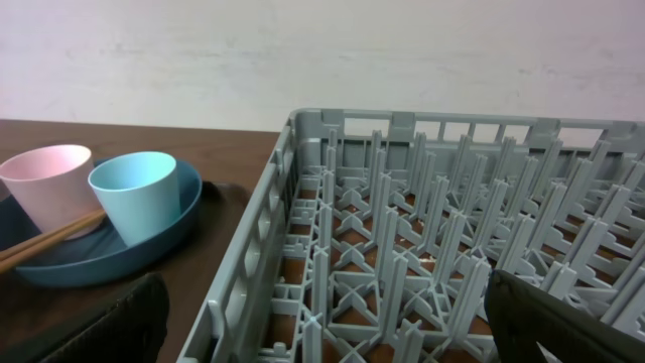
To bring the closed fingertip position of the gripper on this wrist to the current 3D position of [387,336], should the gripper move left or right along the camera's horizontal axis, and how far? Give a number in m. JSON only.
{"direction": "right", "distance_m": 0.052}

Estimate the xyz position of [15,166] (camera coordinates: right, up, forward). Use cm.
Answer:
(-29.9, 1.3, 31.9)

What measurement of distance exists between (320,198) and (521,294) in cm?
32.7

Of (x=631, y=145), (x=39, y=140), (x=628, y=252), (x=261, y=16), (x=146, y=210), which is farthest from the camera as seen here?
(x=39, y=140)

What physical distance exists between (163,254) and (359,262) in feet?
0.634

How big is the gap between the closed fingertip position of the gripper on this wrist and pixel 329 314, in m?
0.183

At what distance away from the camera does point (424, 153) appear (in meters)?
0.437

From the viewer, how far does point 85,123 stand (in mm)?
648

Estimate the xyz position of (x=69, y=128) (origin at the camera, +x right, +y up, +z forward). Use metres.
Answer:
(-0.486, 0.100, 0.628)

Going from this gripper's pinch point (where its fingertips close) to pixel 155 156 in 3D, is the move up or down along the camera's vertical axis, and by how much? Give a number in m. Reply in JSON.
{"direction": "up", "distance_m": 0.059}

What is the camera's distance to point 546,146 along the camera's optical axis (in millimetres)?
426

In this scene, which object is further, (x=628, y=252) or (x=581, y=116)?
(x=581, y=116)

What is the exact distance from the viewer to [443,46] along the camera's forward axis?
51.5cm

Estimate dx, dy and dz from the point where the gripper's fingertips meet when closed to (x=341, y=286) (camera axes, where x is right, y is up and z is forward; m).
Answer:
(0.019, -0.058, 0.190)

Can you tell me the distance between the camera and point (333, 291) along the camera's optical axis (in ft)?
0.926

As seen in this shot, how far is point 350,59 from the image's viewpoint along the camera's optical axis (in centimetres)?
54.1

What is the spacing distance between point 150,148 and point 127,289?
0.537 metres

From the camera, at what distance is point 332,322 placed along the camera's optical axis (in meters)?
0.264

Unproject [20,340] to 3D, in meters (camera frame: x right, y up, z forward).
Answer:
(-0.235, -0.126, 0.256)

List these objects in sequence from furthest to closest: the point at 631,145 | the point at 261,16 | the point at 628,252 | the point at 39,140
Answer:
1. the point at 39,140
2. the point at 261,16
3. the point at 631,145
4. the point at 628,252

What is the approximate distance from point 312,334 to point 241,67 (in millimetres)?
493

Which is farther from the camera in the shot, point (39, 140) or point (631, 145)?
point (39, 140)

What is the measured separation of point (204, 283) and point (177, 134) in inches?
15.22

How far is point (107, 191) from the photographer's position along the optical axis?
0.908ft

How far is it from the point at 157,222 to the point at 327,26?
15.35 inches

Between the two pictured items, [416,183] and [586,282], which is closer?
[586,282]

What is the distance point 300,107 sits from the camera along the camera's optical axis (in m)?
0.589
